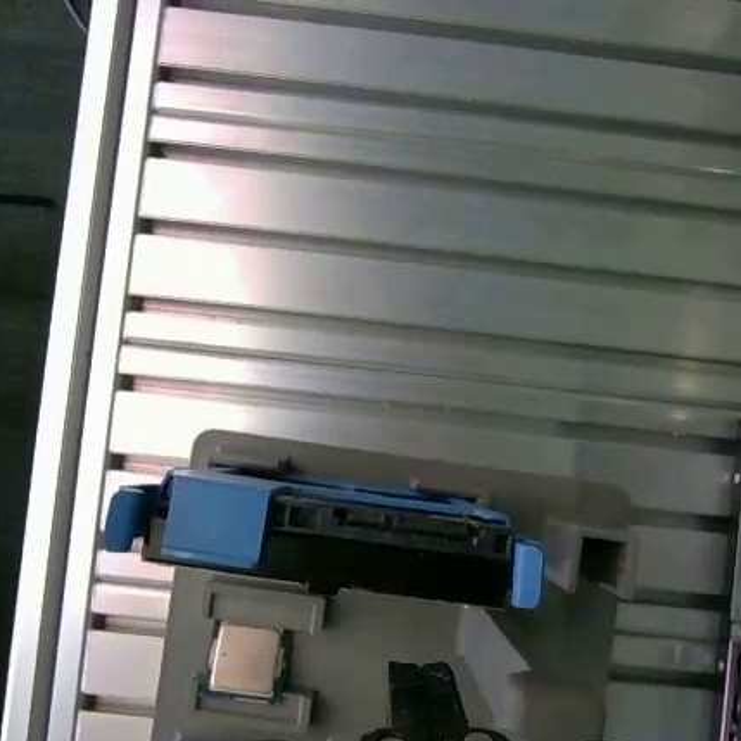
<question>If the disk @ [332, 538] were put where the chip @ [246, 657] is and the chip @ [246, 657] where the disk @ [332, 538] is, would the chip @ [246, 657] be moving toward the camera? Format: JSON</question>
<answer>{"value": "yes"}</answer>
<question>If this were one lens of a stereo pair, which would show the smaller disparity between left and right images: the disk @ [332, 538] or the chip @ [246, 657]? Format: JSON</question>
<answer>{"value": "the chip"}</answer>
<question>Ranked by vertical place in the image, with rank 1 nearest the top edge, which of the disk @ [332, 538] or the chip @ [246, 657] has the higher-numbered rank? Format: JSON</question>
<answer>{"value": "the chip"}</answer>
